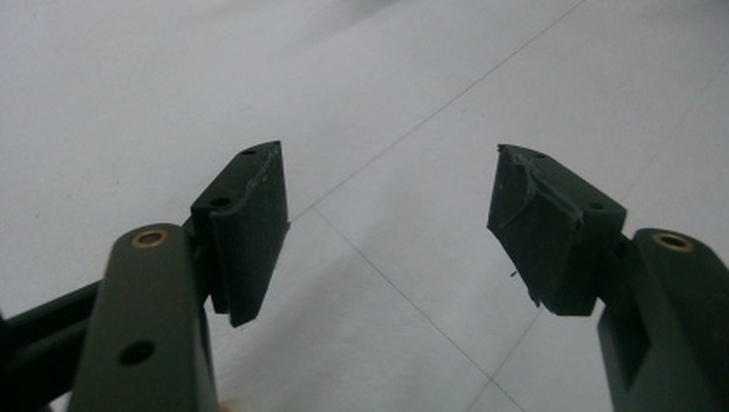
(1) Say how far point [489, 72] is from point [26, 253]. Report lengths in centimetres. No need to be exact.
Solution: 23 cm.
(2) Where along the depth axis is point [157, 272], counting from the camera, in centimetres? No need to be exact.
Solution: 7 cm.
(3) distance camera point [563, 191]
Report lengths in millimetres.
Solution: 81 mm.
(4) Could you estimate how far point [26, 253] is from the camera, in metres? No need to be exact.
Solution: 0.14 m.
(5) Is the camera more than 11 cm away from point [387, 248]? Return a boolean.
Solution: True
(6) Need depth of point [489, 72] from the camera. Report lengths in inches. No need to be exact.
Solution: 8 in.
